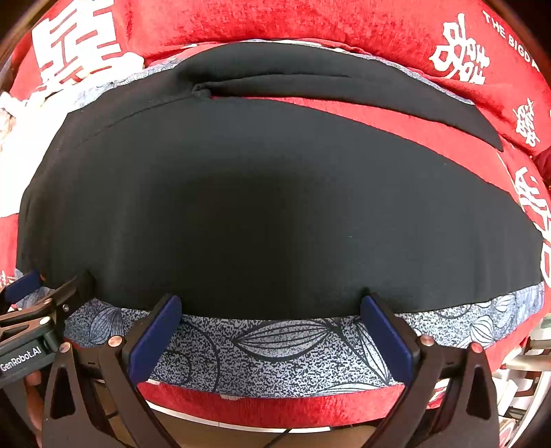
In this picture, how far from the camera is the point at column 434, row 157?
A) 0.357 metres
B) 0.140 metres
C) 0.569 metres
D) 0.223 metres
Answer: B
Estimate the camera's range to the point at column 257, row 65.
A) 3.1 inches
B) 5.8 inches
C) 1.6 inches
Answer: B
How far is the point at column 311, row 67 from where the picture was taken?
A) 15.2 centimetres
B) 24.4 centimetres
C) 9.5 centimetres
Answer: A
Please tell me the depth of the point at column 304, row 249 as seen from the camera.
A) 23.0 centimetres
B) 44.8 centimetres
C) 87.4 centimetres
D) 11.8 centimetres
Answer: D
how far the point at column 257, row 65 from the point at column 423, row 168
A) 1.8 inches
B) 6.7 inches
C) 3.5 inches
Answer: B
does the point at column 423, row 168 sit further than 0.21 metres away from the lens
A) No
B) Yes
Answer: A
